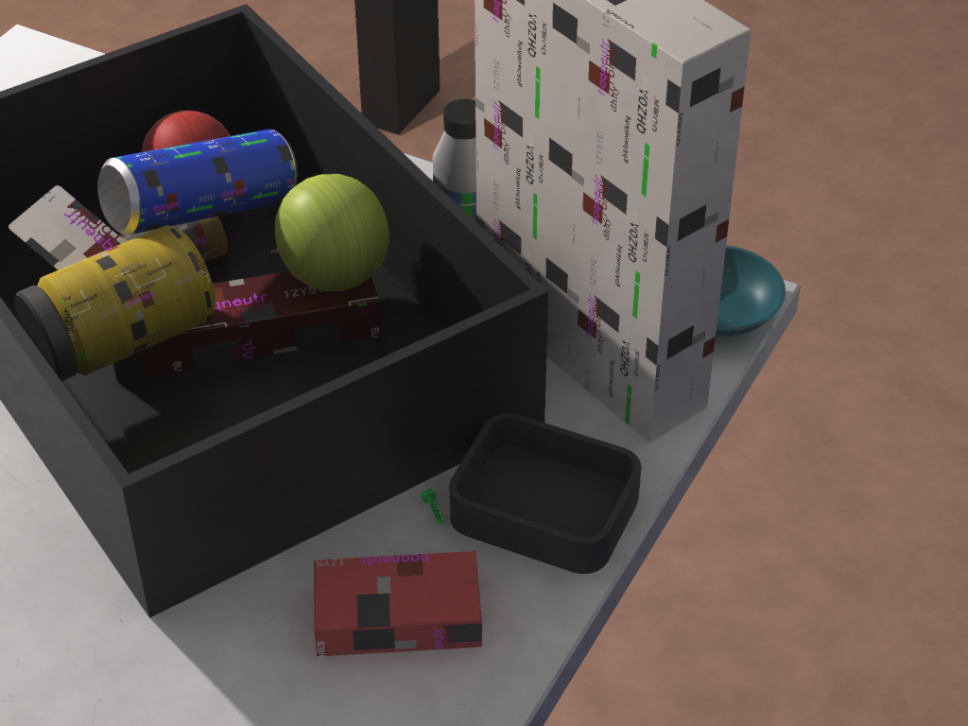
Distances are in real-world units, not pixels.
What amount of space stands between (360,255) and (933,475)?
4.460 ft

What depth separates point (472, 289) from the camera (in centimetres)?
124.8

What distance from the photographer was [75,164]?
1394 mm

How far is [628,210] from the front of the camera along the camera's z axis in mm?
1132

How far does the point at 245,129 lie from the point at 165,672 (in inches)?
20.66

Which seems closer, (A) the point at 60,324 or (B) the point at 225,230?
(A) the point at 60,324

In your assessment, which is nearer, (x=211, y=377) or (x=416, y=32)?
(x=211, y=377)

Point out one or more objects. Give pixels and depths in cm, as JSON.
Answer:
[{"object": "tray", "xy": [544, 492], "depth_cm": 120.2}, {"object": "can", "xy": [196, 181], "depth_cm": 124.4}]

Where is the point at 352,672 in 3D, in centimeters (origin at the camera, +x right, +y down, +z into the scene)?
(-7.9, 18.7, 110.3)

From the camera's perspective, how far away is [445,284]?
128.1 centimetres

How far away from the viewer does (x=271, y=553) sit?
1.165 m

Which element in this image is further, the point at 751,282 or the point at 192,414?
the point at 751,282

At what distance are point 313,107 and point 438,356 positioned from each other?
0.978 ft

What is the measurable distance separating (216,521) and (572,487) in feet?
0.785

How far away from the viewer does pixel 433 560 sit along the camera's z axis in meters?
1.131

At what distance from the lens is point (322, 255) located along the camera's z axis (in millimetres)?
1238

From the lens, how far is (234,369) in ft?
4.222

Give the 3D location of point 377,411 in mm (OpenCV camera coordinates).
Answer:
(-66, 30, 1142)
